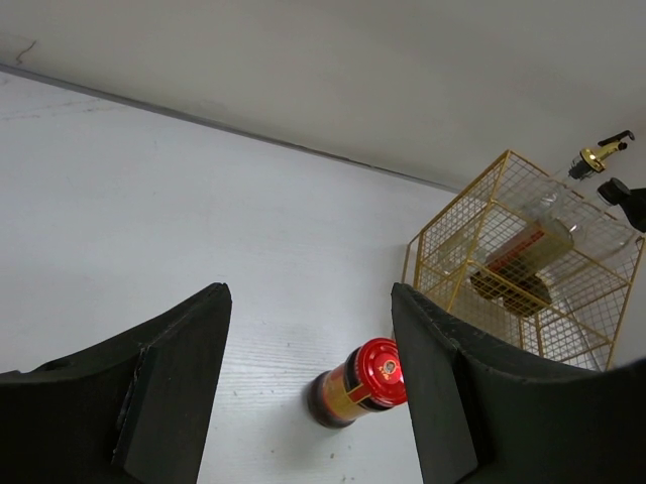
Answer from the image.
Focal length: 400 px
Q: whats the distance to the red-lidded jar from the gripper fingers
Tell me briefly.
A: Close to 24.0 centimeters.
